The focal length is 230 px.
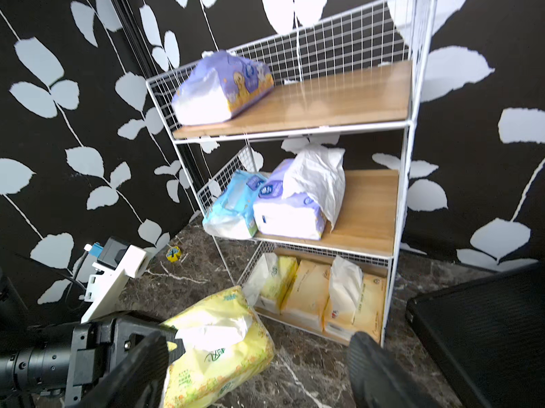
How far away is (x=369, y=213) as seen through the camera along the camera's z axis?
0.348 meters

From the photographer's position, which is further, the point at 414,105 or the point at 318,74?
the point at 318,74

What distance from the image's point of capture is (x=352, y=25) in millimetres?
419

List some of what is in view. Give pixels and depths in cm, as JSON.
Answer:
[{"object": "shelf", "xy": [338, 99], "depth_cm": 27.2}, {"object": "pale yellow pack", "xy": [219, 354], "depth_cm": 23.3}, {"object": "flat black ribbed case", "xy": [496, 335], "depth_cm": 37.0}]

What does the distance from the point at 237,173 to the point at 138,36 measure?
58.5 centimetres

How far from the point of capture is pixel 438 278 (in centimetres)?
52.1

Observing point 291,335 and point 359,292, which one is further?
point 291,335

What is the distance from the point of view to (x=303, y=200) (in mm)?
301

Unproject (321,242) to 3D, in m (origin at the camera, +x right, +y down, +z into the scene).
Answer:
(0.067, 0.052, 0.326)

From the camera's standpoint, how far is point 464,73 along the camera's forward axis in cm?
38.6

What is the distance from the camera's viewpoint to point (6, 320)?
181 millimetres

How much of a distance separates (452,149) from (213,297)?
48.0 centimetres

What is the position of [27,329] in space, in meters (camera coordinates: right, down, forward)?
(-0.241, 0.115, 0.202)

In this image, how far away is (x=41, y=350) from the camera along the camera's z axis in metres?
0.197

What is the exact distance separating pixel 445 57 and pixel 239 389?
2.096 ft

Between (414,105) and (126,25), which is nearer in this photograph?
(414,105)

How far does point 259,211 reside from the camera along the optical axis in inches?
13.21

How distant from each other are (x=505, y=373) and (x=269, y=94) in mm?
502
